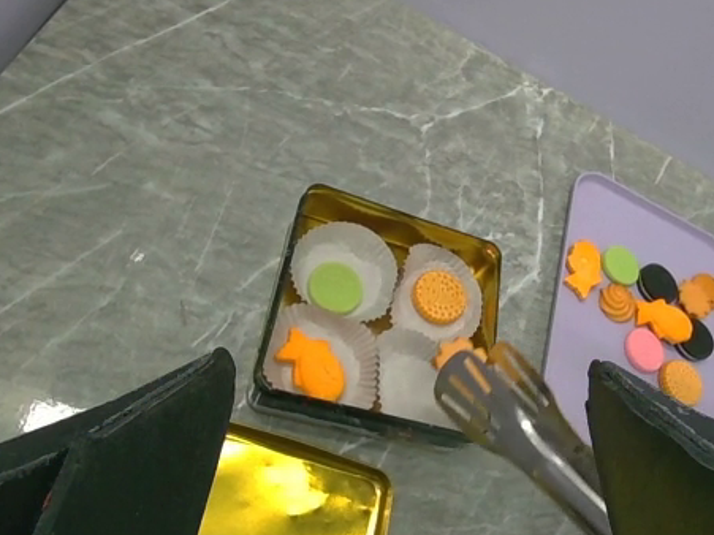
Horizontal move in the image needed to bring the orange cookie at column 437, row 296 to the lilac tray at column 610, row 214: right.
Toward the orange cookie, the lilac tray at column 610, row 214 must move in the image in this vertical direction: down.
